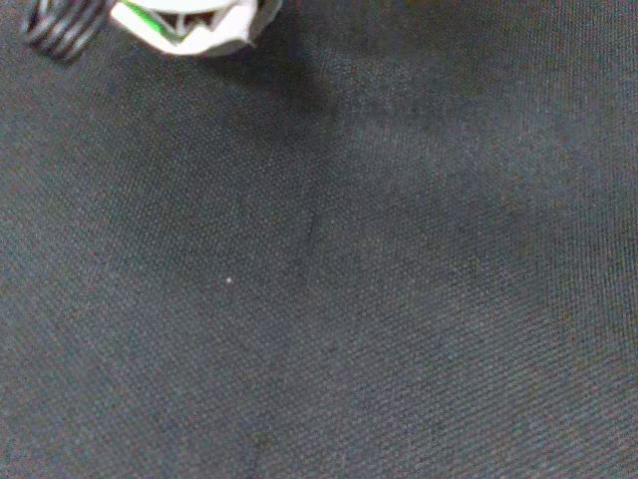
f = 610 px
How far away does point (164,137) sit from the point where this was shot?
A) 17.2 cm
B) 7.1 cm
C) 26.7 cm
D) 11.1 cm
D) 11.1 cm
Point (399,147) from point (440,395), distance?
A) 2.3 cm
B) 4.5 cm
B) 4.5 cm
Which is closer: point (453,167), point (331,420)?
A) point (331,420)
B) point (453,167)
A) point (331,420)
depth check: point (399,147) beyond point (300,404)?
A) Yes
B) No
A) Yes
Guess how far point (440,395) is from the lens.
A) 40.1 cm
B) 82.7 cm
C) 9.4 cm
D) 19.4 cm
C) 9.4 cm
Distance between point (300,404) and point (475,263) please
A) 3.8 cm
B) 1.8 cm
A) 3.8 cm
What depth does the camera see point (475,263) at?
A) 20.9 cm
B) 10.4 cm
B) 10.4 cm
